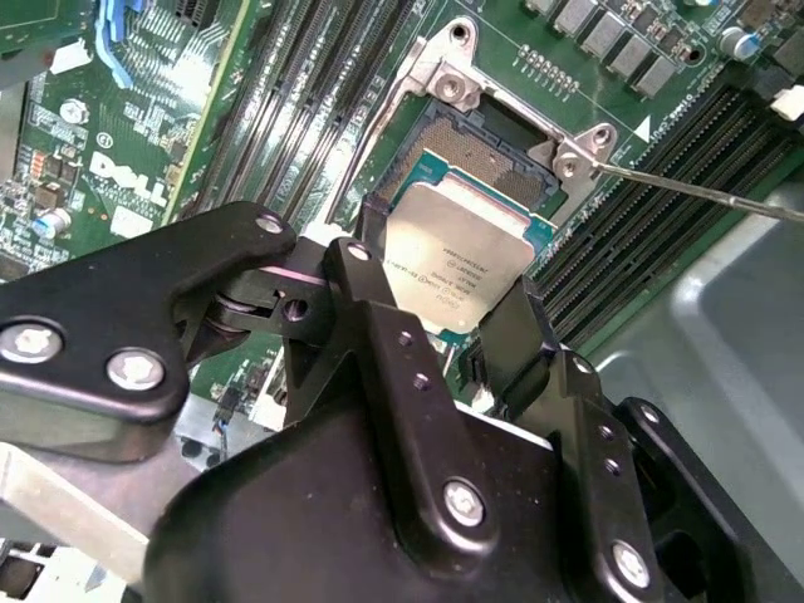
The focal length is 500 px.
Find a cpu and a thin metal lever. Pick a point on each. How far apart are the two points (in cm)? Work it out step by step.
Cpu: pixel (459, 258), depth ≈ 14.6 cm
Thin metal lever: pixel (704, 192), depth ≈ 12.0 cm
Offset across the image ≈ 5.8 cm
Depth offset = 14.6 − 12.0 = 2.6 cm
Straight-line distance = √(offset across the image² + depth offset²) = √(5.8² + 2.6²) = 6.4 cm
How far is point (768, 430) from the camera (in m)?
0.140
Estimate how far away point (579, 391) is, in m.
0.111
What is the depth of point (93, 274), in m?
0.071
